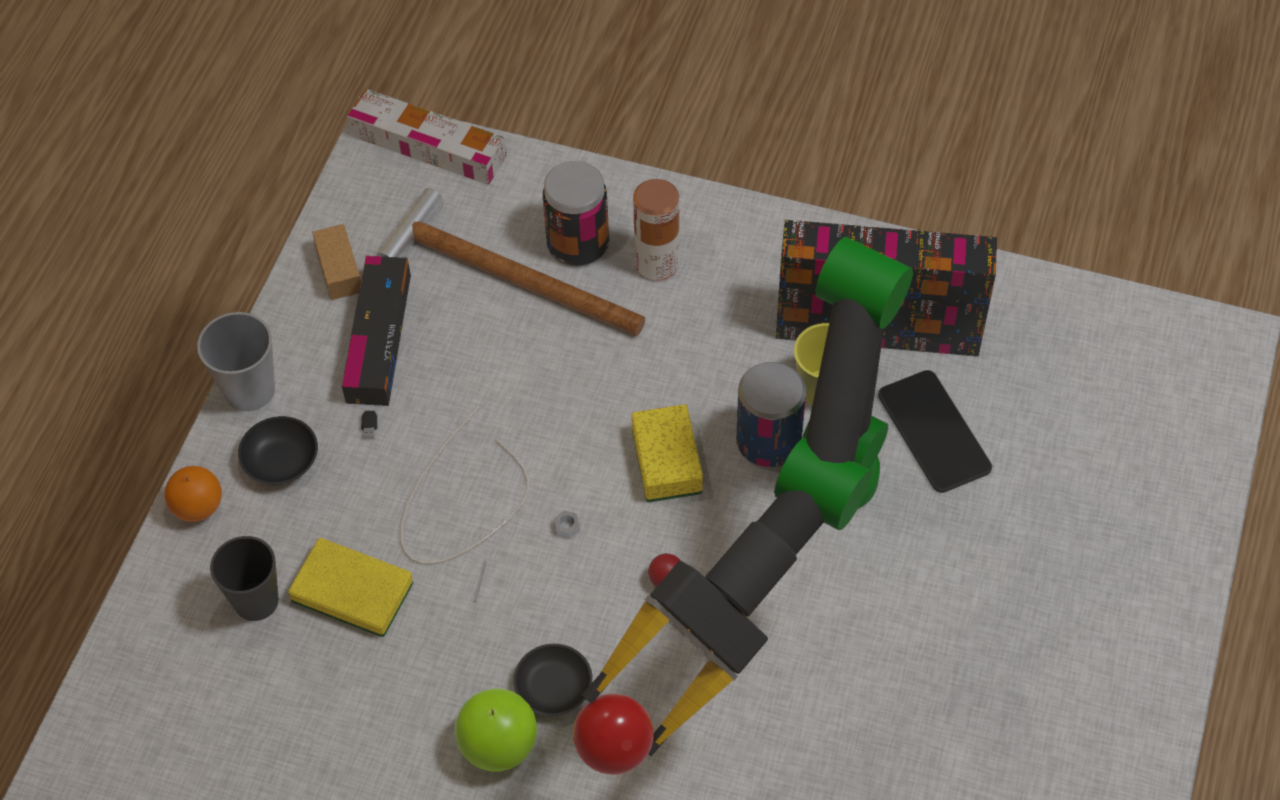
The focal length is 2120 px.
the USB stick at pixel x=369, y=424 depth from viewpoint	2.40m
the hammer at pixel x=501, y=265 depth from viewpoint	2.50m
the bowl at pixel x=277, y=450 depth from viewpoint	2.39m
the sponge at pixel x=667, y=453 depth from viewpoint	2.34m
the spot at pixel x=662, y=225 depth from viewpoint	2.42m
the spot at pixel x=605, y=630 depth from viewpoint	2.26m
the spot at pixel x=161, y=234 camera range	3.51m
